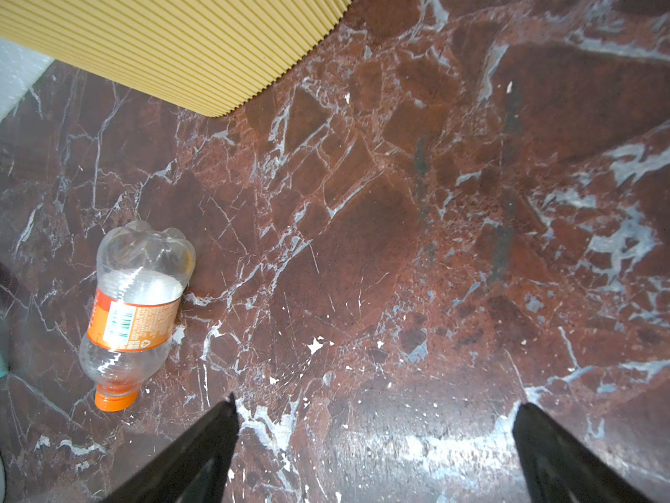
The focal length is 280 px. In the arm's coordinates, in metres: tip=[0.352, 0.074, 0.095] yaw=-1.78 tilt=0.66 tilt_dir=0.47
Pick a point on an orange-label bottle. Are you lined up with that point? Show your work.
Orange-label bottle: at (127, 327)
Where the gripper would land if it went straight down: (430, 346)
Offset right in the picture ≈ -0.225 m
Offset up in the picture ≈ 0.000 m
Picture right, in the arm's axes = (cos(yaw), sin(yaw)) = (cos(-1.78), sin(-1.78)) = (-0.208, -0.978)
Picture up, in the arm's axes = (-sin(yaw), cos(yaw)) = (0.978, -0.208)
Move = offset right × picture right + offset up × picture up = -0.225 × (-0.208, -0.978) + 0.000 × (0.978, -0.208) = (0.047, 0.220) m
New position = tip + move = (0.352, 0.074) + (0.047, 0.220) = (0.399, 0.294) m
Length of the move = √(0.047² + 0.220²) = 0.225 m
Lined up (within 0.02 m)? 0.225 ≥ 0.02, so no
